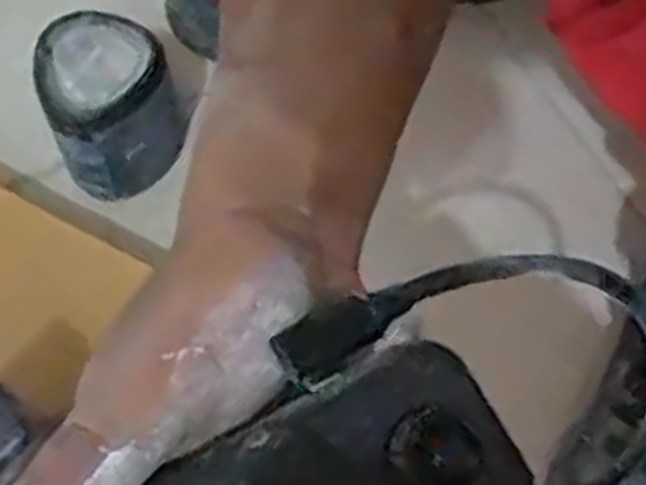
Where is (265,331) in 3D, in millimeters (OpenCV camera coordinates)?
(-14, 20, 219)

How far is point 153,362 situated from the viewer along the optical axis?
0.669ft

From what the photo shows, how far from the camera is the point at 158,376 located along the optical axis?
0.662ft

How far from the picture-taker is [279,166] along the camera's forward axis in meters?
0.276

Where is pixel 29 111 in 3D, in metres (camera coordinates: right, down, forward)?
(-0.294, -0.130, 0.935)

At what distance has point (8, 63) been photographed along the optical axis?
0.913 metres

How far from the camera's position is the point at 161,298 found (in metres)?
0.219

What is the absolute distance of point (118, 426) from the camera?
0.634 ft

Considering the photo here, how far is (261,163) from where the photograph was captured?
0.272 meters

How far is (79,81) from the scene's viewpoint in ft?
1.766

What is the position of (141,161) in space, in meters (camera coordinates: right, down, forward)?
(-0.113, -0.050, 0.588)

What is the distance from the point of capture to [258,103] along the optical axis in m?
0.296
